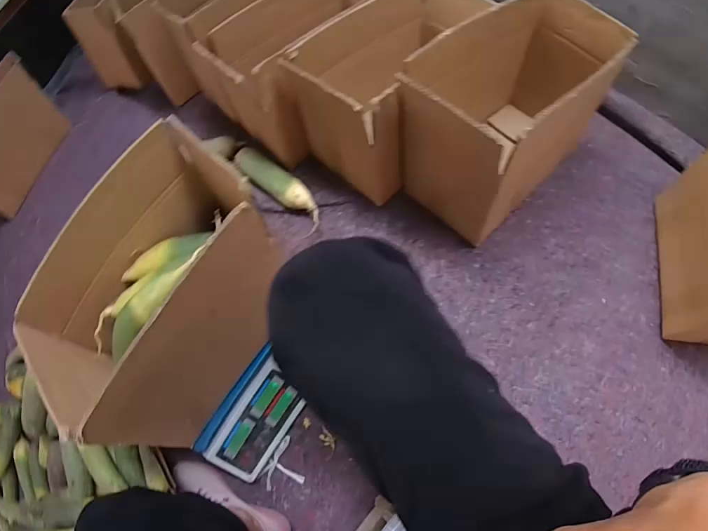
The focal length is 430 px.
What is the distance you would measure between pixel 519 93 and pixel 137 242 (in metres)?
0.77

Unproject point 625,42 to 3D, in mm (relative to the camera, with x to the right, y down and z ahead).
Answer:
(402, -387, 535)

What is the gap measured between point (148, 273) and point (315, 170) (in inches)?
16.38

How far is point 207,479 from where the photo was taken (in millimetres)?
680

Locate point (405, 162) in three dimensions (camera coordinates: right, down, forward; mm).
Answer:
(83, -178, 732)

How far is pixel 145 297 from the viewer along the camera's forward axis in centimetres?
48.7

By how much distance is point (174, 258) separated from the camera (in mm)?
570

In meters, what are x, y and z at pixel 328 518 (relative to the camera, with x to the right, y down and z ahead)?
(-0.068, 0.422, 0.652)

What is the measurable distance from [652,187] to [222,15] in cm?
93.3

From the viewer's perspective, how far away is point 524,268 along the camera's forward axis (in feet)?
2.46

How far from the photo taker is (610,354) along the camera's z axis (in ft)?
2.17

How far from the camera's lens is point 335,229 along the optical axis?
2.658ft

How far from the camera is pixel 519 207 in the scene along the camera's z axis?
2.601ft

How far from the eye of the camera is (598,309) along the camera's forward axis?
2.277 feet

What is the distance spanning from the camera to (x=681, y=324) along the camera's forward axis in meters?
0.61
